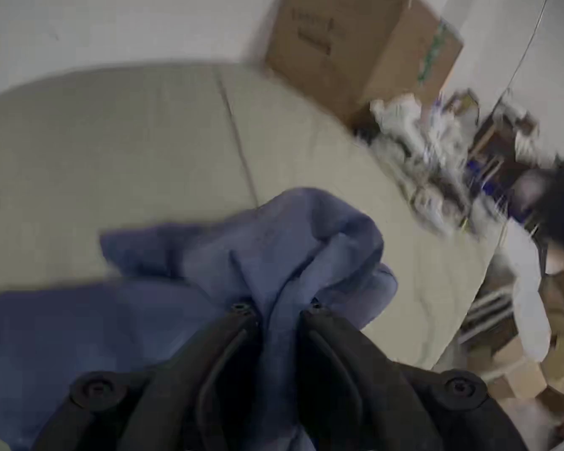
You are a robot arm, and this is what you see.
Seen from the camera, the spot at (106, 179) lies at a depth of 0.324 m.
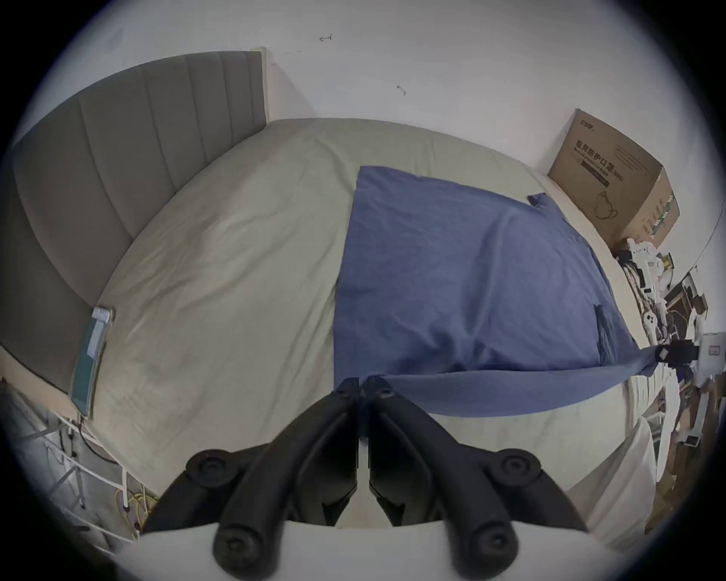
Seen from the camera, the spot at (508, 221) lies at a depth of 0.342 m.
